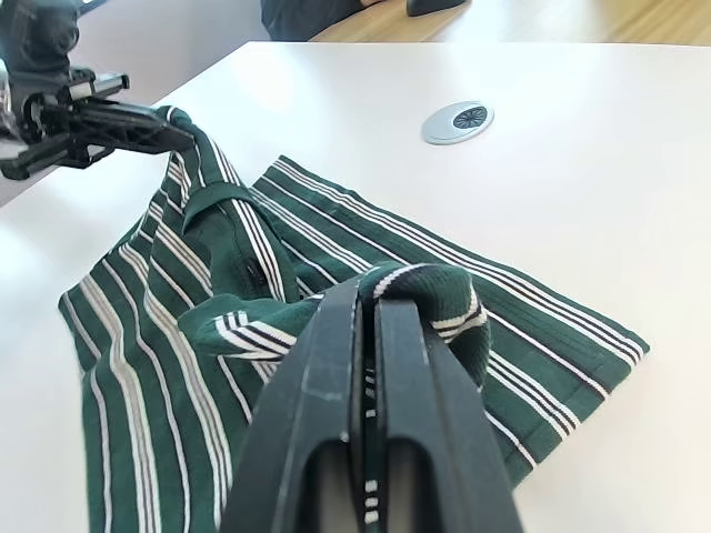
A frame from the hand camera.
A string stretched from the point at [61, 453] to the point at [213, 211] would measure 18.8 centimeters.
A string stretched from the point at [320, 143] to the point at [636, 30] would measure 30.4 centimeters.
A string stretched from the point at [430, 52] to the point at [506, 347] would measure 37.8 centimeters.
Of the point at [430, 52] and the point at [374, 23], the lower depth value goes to the point at [430, 52].
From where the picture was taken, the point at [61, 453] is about 21.8 centimeters away.
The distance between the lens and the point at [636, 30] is 29.3 centimeters.
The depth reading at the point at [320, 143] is 35.3 centimeters.
